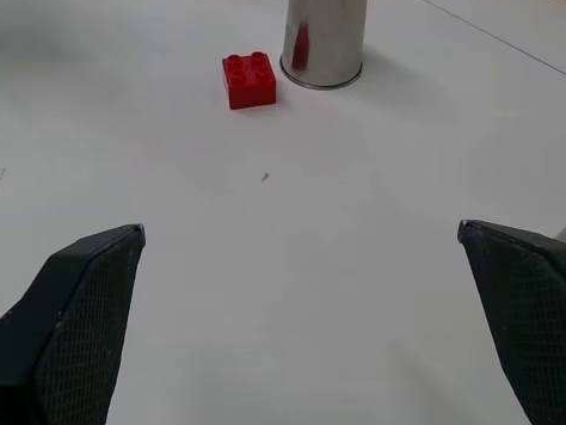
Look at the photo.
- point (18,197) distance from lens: 25.3 cm
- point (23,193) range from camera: 25.4 cm
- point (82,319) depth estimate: 6.8 cm
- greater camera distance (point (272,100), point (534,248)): point (272,100)
